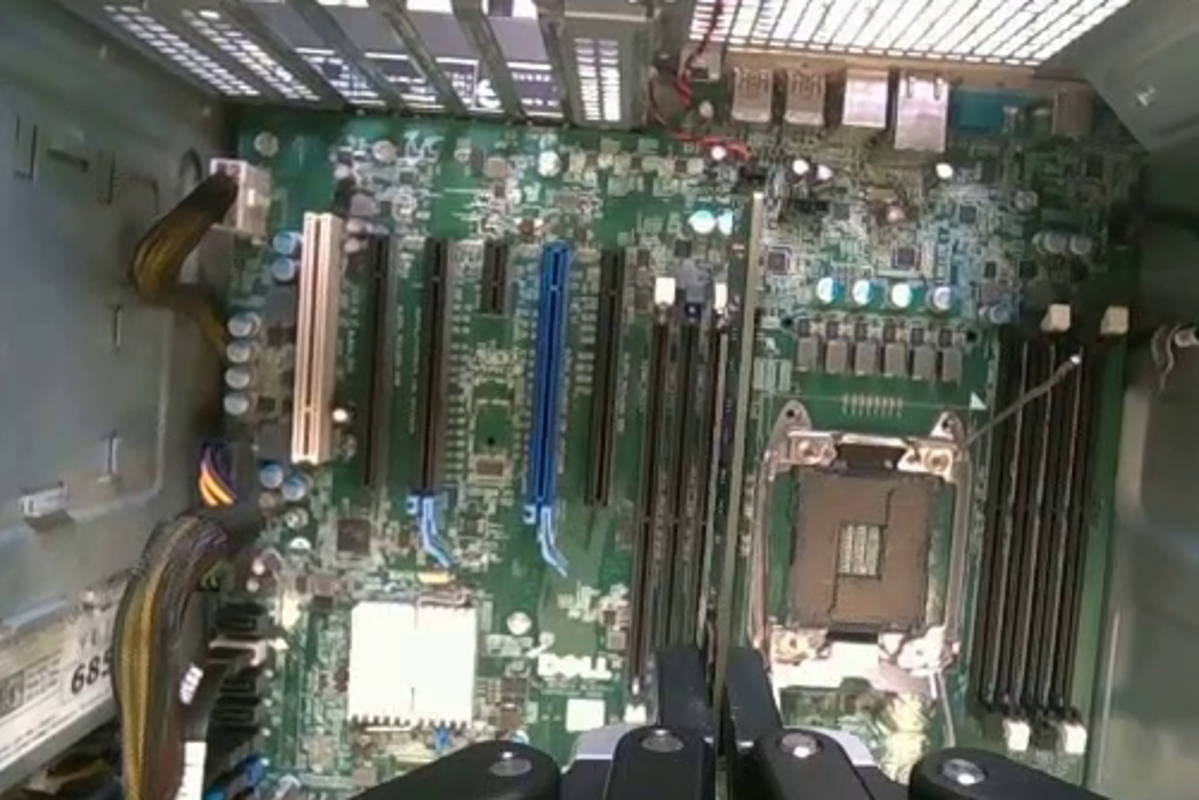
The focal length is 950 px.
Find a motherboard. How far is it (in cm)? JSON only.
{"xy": [585, 401], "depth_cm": 33.4}
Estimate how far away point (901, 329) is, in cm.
33.4
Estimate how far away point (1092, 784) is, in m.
0.342
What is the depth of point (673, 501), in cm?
33.4
